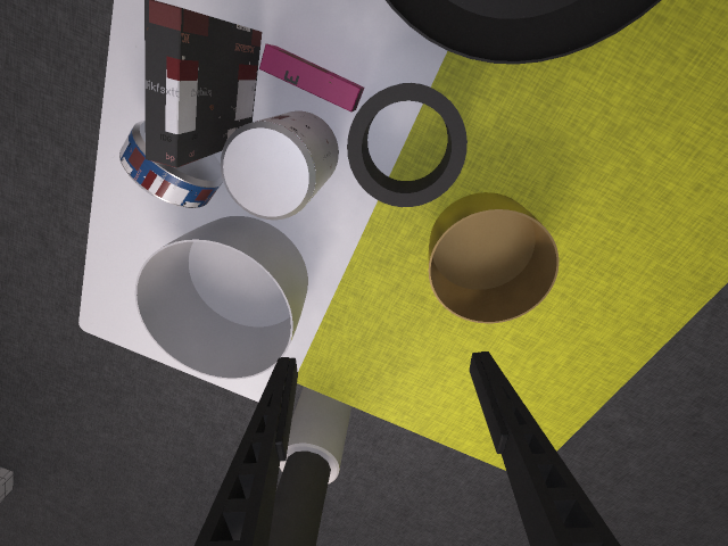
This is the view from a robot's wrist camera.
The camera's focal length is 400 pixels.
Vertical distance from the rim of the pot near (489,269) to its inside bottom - 61 millimeters
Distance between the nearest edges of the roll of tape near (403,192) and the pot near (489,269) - 23 millimeters
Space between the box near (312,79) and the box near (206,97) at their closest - 11 millimeters
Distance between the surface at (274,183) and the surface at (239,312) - 236 millimeters
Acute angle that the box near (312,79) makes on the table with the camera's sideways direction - 23°
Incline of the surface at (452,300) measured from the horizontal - 88°
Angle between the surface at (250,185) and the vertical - 90°
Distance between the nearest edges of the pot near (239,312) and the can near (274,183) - 45 millimeters
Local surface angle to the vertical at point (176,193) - 54°
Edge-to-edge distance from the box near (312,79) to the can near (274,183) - 19 millimeters
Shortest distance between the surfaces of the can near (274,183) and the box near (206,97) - 16 millimeters
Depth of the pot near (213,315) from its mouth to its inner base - 87 millimeters
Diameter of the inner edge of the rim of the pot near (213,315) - 154 millimeters
